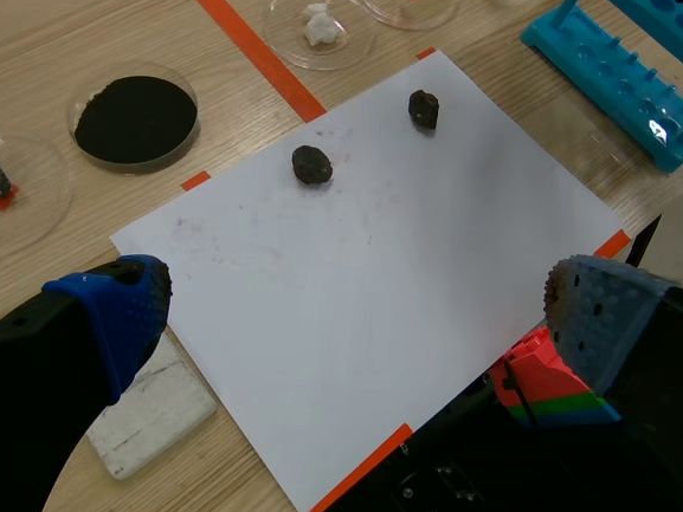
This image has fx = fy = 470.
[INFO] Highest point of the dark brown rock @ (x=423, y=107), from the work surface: 0.019 metres
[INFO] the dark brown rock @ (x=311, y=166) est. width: 0.025 metres
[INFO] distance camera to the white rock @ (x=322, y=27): 0.372 metres
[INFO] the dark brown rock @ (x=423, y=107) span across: 0.023 metres
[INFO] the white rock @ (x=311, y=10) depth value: 0.382 metres
